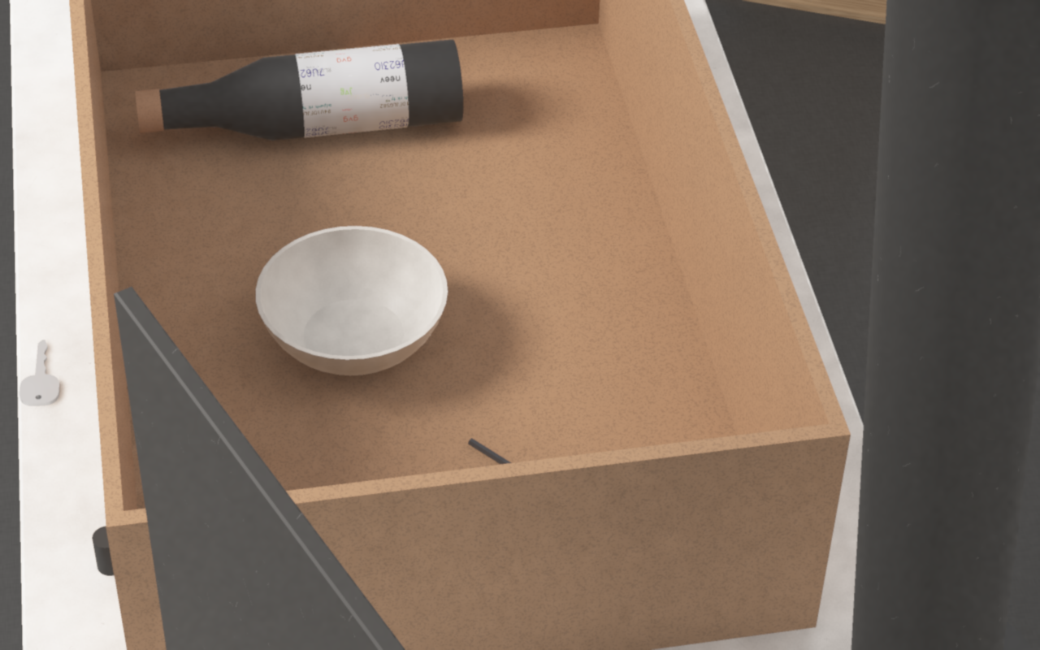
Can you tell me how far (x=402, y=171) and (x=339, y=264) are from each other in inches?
5.10

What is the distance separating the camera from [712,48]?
1749 mm

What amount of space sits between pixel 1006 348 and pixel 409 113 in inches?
32.76

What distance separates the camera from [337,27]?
5.644 ft

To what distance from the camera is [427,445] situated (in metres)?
1.45

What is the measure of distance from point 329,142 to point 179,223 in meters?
0.13

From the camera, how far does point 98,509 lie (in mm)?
1411

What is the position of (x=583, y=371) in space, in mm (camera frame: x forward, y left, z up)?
(1498, -42, -31)

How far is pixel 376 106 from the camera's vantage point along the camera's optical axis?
64.10 inches

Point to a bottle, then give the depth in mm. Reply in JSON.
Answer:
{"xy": [318, 93], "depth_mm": 1618}

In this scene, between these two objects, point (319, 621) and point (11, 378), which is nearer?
point (319, 621)

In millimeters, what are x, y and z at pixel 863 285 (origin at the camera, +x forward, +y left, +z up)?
(2779, -418, 48)

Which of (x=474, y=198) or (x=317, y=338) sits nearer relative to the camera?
(x=317, y=338)

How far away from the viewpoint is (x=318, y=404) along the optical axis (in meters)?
1.47

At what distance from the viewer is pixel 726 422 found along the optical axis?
1.47 meters

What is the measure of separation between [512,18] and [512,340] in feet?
1.09

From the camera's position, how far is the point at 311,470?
1.43 metres

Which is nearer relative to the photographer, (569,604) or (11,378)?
(569,604)
